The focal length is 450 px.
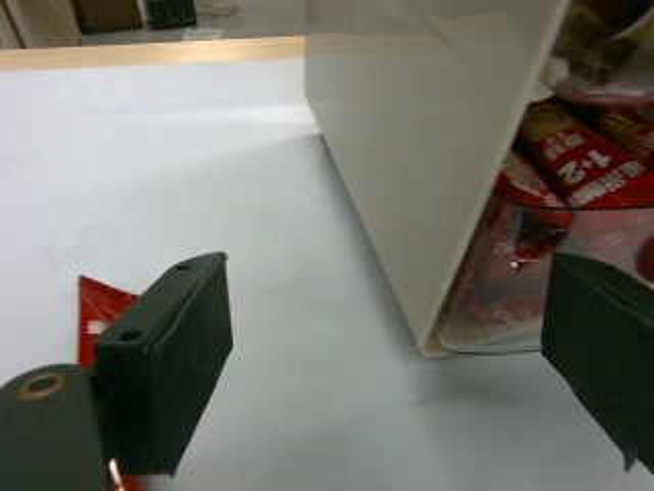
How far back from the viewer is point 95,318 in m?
0.136

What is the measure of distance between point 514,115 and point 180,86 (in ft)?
0.801

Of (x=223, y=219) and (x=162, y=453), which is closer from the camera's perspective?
(x=162, y=453)

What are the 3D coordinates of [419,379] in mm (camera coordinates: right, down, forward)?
(32, 45, 149)

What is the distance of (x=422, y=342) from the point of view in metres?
0.130

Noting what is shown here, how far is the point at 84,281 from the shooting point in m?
0.146

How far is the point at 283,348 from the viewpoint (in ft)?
0.508

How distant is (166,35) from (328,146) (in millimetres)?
2086

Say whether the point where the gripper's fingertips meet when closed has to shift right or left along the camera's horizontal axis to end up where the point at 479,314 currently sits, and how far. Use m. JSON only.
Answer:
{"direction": "right", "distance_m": 0.027}

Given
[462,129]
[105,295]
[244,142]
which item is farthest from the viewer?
[244,142]

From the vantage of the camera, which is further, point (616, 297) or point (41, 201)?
point (41, 201)

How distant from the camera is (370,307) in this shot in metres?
0.168

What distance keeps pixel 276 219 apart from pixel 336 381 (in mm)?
80

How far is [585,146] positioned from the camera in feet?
0.404

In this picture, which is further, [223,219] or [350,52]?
[223,219]

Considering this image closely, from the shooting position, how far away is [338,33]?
164 millimetres

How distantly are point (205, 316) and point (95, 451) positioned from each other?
0.036 metres

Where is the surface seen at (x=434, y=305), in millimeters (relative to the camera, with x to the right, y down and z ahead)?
(29, 16, 118)

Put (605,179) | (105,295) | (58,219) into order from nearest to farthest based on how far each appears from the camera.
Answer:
1. (605,179)
2. (105,295)
3. (58,219)

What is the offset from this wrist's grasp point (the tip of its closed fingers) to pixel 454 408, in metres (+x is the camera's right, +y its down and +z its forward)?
(0.026, 0.045, 0.029)

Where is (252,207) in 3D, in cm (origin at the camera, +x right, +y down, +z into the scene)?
(-3.3, -1.7, 20.4)

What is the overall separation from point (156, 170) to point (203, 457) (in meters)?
0.140

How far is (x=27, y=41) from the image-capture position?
141.2 centimetres

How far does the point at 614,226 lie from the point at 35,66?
1.101 ft

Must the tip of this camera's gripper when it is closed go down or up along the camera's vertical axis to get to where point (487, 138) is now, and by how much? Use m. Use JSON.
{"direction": "up", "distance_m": 0.028}

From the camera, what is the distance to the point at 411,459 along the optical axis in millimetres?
131

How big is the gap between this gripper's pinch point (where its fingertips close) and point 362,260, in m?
0.072
